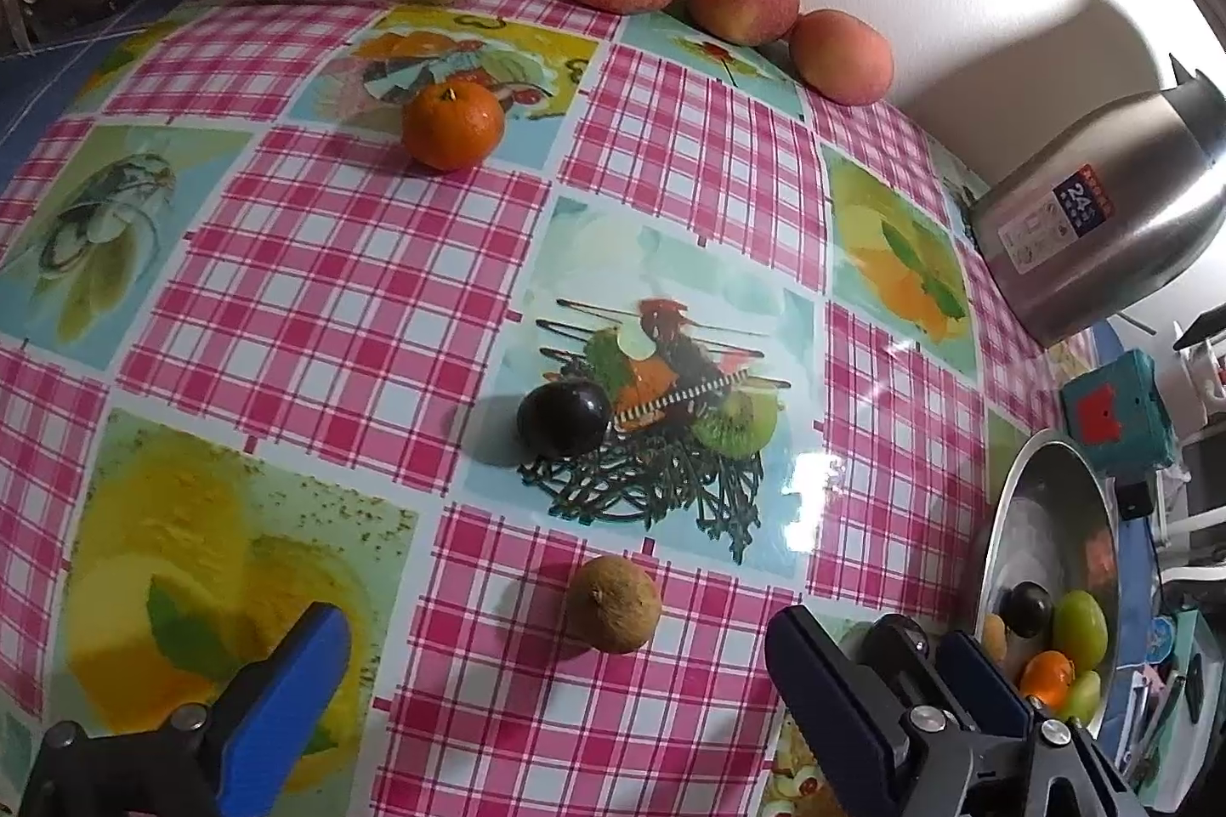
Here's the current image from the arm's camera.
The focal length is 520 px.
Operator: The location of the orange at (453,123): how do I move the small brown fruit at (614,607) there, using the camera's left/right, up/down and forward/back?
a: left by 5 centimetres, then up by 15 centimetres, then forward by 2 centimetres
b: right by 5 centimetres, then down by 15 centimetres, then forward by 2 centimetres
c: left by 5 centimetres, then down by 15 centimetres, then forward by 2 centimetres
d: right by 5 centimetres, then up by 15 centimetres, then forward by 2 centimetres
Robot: a: left by 5 centimetres, then up by 15 centimetres, then forward by 2 centimetres
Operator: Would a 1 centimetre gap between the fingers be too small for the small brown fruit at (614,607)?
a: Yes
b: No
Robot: a: Yes
